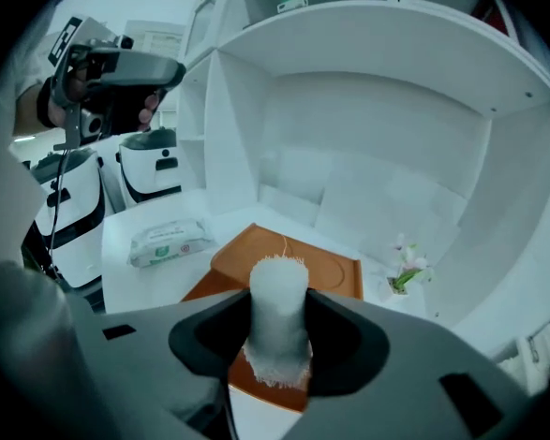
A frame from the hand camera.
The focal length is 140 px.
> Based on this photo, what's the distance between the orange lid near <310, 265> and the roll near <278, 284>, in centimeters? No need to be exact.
16 cm.
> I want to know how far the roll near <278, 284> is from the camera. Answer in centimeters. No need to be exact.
10 cm.
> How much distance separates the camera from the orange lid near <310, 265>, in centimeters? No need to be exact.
25 cm.
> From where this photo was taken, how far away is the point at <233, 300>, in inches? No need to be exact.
3 in.
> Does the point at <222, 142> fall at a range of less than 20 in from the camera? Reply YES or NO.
YES.
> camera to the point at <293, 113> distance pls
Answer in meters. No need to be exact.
0.45 m.
